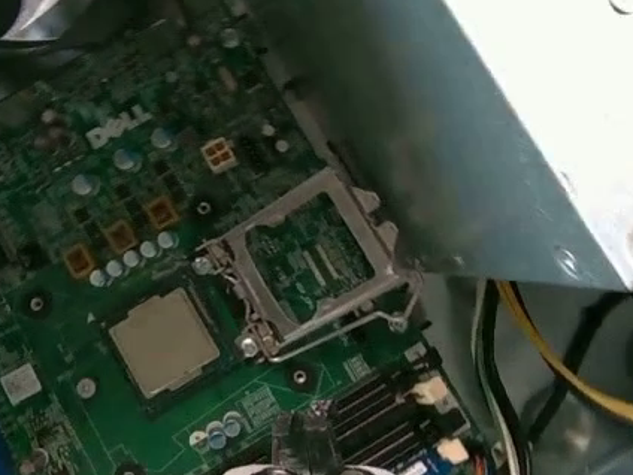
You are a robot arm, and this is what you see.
Prompt: Before the grasp: does the small flat silver-grey square cpu fit within a 78 millimeters grip aperture? Answer in JSON.
Response: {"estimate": true}

Prompt: Camera distance of the grey metal power-supply box, in mm? Answer in JSON.
Response: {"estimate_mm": 96}

